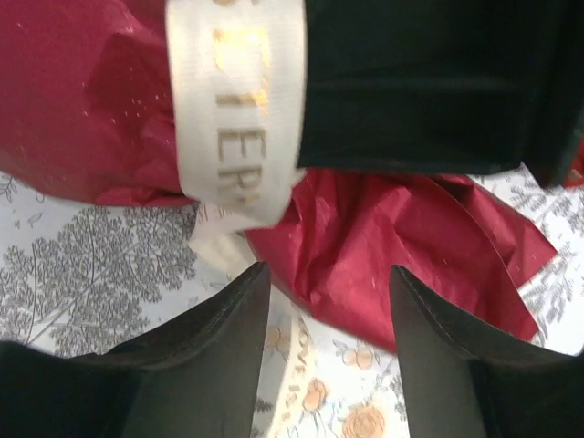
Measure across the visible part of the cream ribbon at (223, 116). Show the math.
Actual size ≈ 2.5 cm
Edges: (174, 116), (303, 116)
Apparent size = 303 − 174 = 129 px
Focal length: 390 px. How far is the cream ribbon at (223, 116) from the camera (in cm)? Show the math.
Distance from the camera = focal length × actual size ÷ apparent size = 390 × 2.5 ÷ 129 = 7.6 cm
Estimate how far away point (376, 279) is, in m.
0.21
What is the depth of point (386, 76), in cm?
8.6
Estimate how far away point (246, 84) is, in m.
0.08
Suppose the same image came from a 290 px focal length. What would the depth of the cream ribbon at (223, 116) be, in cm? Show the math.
Distance from the camera = focal length × actual size ÷ apparent size = 290 × 2.5 ÷ 129 = 5.6 cm
